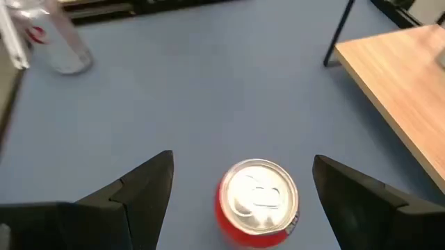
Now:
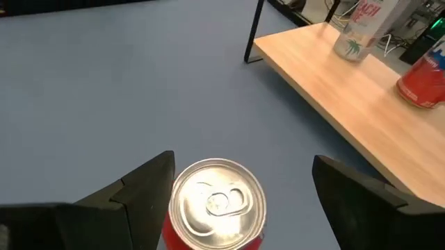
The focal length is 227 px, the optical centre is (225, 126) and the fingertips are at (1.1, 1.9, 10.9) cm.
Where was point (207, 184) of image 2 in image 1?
[253, 178]
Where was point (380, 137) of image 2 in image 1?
out of view
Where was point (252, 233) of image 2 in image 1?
[280, 225]
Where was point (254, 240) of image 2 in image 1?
[280, 230]
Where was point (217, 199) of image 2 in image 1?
[258, 192]
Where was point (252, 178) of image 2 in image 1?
[289, 179]
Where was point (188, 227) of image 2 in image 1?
[232, 208]
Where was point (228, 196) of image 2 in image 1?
[267, 192]
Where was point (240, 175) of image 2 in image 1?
[281, 176]
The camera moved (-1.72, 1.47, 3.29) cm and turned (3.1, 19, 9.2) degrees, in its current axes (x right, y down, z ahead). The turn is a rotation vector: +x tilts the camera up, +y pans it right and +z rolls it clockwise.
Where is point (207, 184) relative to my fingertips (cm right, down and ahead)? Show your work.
In image 1: (253, 178)
Lens distortion: small
Without the rotation = (253, 178) rotated by (-3.1, -19, -9.2) degrees = (186, 193)
Parallax in x = 186 − 207 = -21 px
Pixels from centre = 186 − 225 = -39 px
Depth = (focal length × move right − pixels from centre × move ahead) / parallax = (227 × (-1.72) − (-39) × 3.29) / (-21) = (-390.44 − (-128.31)) / (-21) = -262.13 / (-21) = 12.5 cm
Right of the camera = (x − centre x) × depth / focal length = (207 − 225) × 12.5 / 227 = -1.0 cm
Down from the camera = (y − centre y) × depth / focal length = (184 − 126) × 12.5 / 227 = 3.2 cm
Offset = (right, down, depth) − fingertips = (-1.0, 3.2, 12.5) − (1.1, 1.9, 10.9) = (-2.1, 1.3, 1.6) cm
Would closing now pinch that exact spot? no
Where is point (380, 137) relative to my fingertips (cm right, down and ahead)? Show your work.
In image 1: out of view, so can't triangulate
Estimated depth ≈ 28.3 cm
Right of the camera ≈ 19.7 cm
Down from the camera ≈ 1.3 cm
Offset = (right, down, depth) − fingertips = (19.7, 1.3, 28.3) − (1.1, 1.9, 10.9) = (18.6, -0.6, 17.4) cm
Would closing now pinch that exact spot? no
